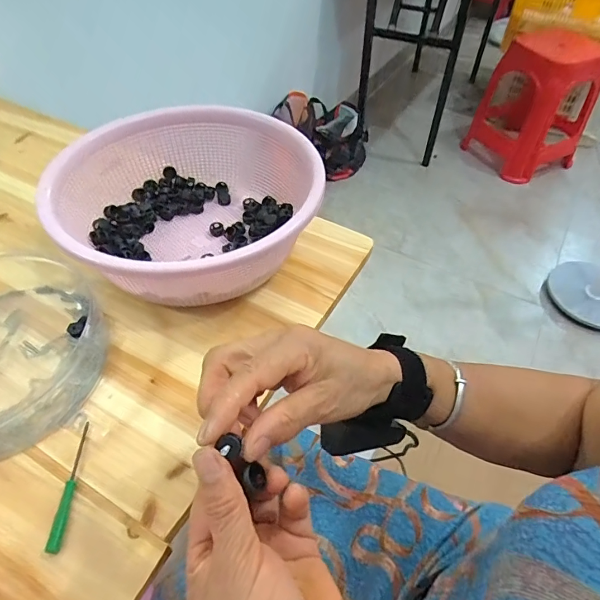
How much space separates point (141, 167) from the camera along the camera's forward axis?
0.548 m

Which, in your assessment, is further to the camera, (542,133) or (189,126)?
(542,133)

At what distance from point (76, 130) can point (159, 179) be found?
0.272 metres

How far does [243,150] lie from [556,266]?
59.85 inches

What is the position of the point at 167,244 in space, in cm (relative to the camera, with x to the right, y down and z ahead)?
(-15.9, -6.6, 51.7)

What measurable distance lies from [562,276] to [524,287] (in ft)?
0.544

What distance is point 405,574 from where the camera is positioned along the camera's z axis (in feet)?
1.548

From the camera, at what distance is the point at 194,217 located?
21.55 inches

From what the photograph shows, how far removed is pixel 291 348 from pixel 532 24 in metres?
2.352

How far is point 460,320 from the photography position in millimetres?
1464

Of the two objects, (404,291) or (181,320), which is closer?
(181,320)

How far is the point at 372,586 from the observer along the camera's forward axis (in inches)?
18.48

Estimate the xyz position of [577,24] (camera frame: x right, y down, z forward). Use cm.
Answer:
(87.0, -86.3, 135.0)

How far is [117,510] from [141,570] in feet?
0.159

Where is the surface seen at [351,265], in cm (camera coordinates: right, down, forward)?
(6.0, -4.0, 50.4)

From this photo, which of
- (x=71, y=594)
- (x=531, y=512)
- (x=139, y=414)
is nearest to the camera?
(x=531, y=512)

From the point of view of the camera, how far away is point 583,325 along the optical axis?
1433 mm

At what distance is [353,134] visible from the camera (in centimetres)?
188.5

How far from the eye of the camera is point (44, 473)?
0.349 m

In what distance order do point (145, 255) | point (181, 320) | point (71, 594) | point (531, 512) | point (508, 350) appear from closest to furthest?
point (531, 512)
point (71, 594)
point (181, 320)
point (145, 255)
point (508, 350)

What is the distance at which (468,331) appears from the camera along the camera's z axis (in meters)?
1.447

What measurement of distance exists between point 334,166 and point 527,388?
1.719 meters
